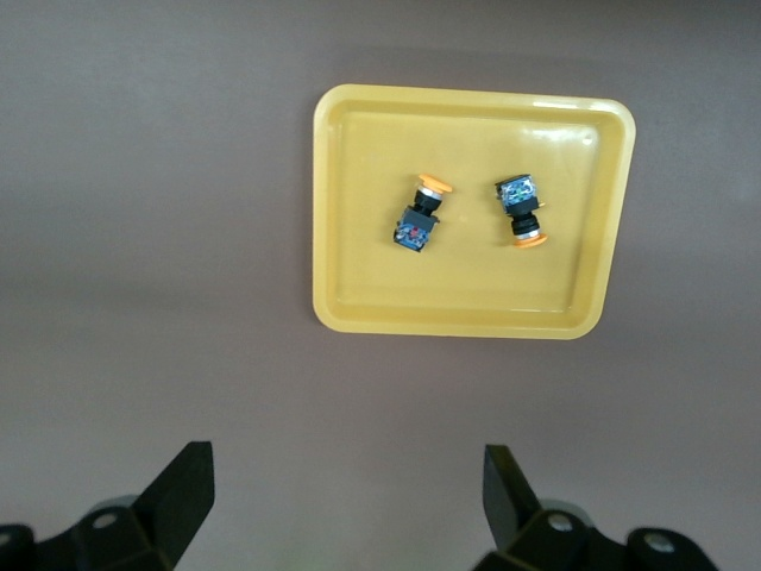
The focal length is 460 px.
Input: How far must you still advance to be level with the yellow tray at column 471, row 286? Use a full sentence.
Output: Projected onto the approach axis, the distance from the fingertips to the yellow tray comes to 38.9 centimetres.
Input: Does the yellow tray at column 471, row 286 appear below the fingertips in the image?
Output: No.
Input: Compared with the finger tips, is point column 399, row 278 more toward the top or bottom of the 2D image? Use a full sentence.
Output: Point column 399, row 278 is closer to the top edge than the finger tips.
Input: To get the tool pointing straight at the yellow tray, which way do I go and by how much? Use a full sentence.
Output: The in-plane displacement between the gripper axis and the yellow tray amounts to 11.9 centimetres to the right and 1.6 centimetres up.
